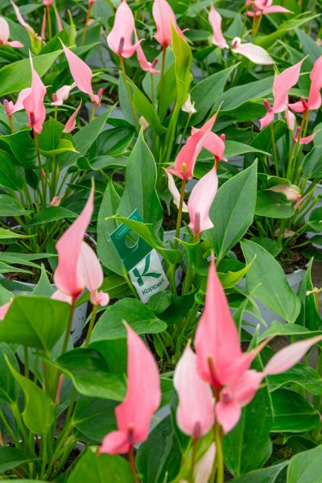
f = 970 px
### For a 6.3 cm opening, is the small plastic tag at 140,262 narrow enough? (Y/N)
Y.

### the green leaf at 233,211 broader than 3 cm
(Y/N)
Y.

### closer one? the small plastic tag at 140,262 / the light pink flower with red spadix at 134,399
The light pink flower with red spadix.

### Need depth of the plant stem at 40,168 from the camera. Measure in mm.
~1432 mm.

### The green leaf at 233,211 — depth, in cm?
~131.9 cm.

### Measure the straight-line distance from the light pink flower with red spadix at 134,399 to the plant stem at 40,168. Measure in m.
~0.623 m.

